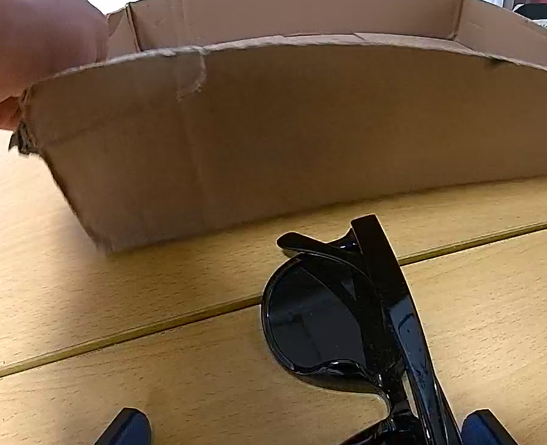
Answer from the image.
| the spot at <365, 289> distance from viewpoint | 13 centimetres |
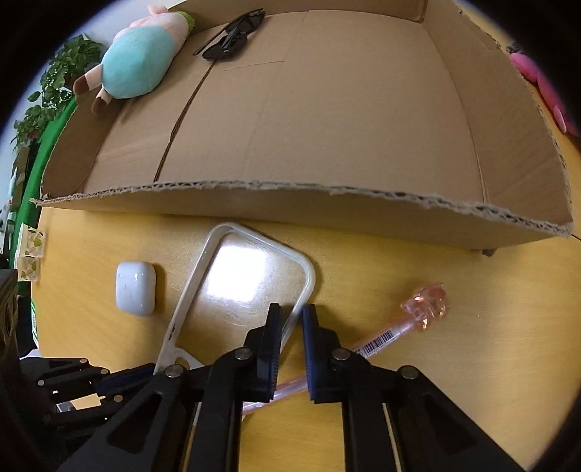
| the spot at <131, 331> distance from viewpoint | 15 centimetres |
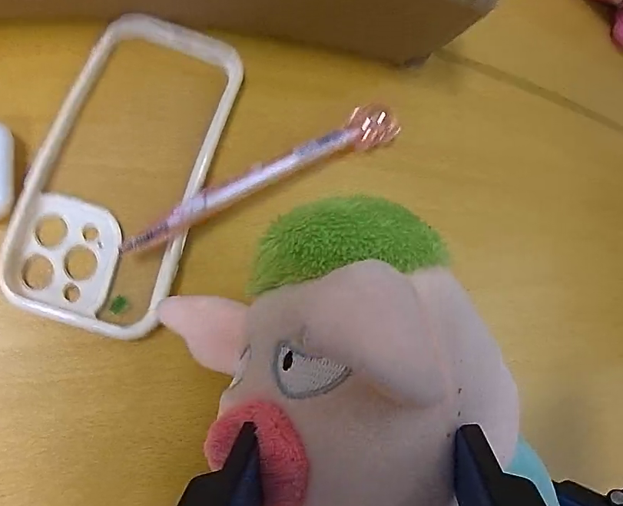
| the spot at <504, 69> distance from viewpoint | 33 centimetres |
